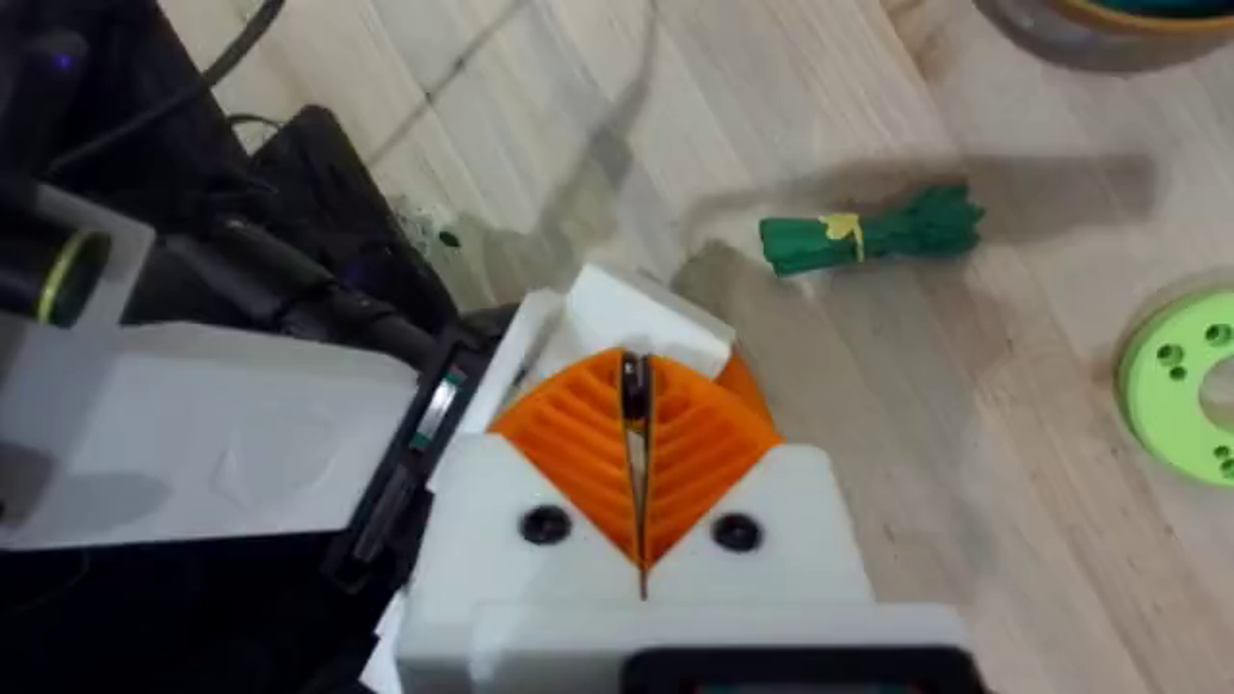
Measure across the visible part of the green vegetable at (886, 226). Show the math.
Actual size ≈ 9.9 cm
Opposite edges: (759, 242), (983, 215)
Size in pixels = √((983 − 759)² + (242 − 215)²) = 226 px
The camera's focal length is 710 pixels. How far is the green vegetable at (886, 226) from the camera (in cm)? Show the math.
Depth = focal length × actual size / size in pixels = 710 × 9.9 / 226 = 31.1 cm
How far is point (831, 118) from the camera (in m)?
0.346
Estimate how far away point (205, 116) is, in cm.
45.2
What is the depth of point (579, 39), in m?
0.375
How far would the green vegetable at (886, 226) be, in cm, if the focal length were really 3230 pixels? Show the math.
Depth = focal length × actual size / size in pixels = 3230 × 9.9 / 226 = 141.5 cm
